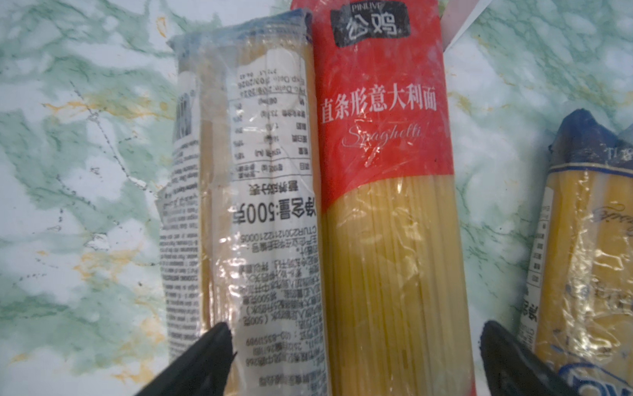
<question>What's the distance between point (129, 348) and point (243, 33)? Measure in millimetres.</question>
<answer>162 millimeters</answer>
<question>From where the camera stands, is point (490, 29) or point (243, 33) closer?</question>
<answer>Point (243, 33)</answer>
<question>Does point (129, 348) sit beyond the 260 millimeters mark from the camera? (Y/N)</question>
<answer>N</answer>
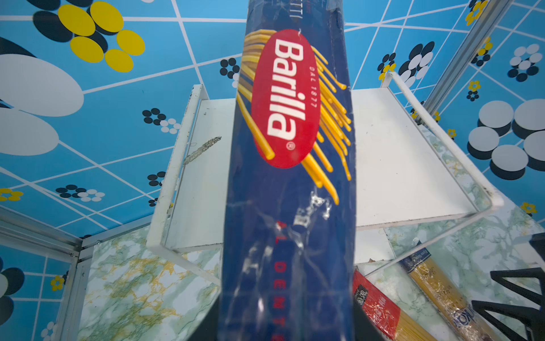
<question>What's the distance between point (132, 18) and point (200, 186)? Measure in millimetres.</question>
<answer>256 millimeters</answer>
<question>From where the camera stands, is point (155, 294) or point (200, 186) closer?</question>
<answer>Point (200, 186)</answer>
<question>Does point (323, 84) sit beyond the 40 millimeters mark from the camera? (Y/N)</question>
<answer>Y</answer>
